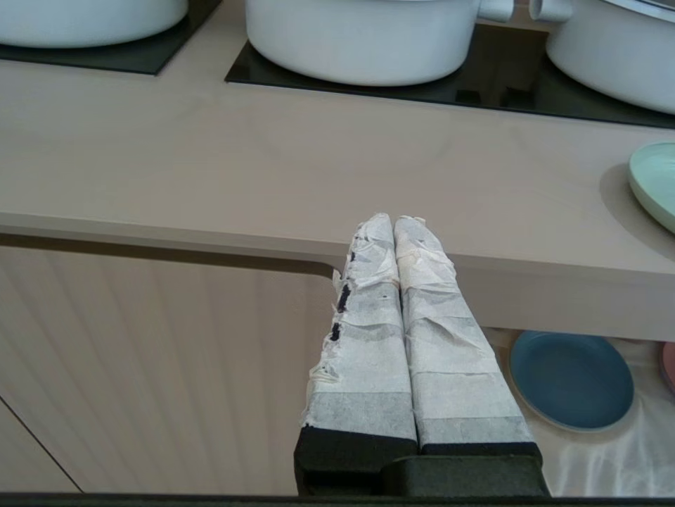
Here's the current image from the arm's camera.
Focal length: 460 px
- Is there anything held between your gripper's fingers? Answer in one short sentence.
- No, your taped fingers are closed together with nothing visible between them.
- In this picture, how far from the camera is the point at column 120, row 94?
- Around 20.6 inches.
- The point at column 326, row 43 is less than 50 inches from camera, true?
- Yep.
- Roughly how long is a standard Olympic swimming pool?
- 50 metres
- Work out which of the dark blue plate at column 571, row 380 and the point at column 270, row 221 is closer to the camera.
- The point at column 270, row 221.
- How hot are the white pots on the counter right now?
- Can't tell from the photo.
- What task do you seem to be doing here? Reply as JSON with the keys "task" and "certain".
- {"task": "possibly moving or sorting plates in a kitchen setting", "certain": false}
